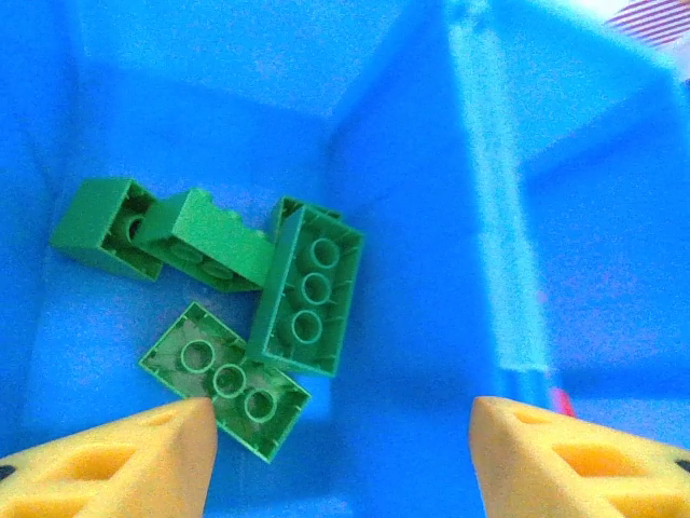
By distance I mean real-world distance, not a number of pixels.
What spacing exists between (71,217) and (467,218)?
0.153 metres

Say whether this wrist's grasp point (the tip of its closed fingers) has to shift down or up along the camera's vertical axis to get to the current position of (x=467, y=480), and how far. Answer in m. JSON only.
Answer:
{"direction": "down", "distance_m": 0.027}

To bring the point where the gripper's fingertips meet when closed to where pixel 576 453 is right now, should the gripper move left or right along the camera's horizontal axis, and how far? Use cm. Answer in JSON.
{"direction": "right", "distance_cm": 3.9}

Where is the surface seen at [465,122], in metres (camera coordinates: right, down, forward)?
(0.042, -0.046, 0.140)

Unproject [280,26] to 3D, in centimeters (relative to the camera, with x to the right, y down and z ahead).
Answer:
(-2.6, -10.4, 18.8)

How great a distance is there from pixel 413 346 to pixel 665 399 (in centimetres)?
15.4

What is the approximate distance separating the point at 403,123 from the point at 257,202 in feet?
0.286

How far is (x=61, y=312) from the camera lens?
168 millimetres

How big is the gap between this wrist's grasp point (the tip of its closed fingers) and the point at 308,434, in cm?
11.6

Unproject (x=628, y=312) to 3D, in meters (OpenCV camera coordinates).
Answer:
(0.159, 0.029, 0.230)

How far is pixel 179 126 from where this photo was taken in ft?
0.696

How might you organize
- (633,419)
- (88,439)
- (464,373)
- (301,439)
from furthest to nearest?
(633,419) > (301,439) > (464,373) > (88,439)

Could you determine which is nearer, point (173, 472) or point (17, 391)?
point (173, 472)

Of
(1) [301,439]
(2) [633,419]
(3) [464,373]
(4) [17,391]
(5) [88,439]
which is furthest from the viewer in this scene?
(2) [633,419]

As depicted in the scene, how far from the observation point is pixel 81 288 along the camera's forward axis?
6.85 inches

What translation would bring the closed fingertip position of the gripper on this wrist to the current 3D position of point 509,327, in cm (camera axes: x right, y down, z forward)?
(4.8, -1.6, 2.9)

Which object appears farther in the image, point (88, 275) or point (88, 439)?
point (88, 275)

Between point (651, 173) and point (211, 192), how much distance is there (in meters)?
0.234

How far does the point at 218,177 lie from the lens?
214mm

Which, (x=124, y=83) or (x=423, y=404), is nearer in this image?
(x=423, y=404)

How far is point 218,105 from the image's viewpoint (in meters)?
0.224

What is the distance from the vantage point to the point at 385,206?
0.179m

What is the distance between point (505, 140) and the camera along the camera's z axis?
0.474 feet

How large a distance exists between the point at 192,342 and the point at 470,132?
13.0 centimetres

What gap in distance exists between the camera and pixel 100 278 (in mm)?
178

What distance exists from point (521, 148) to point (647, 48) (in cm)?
8.3

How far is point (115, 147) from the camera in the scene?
0.196 m
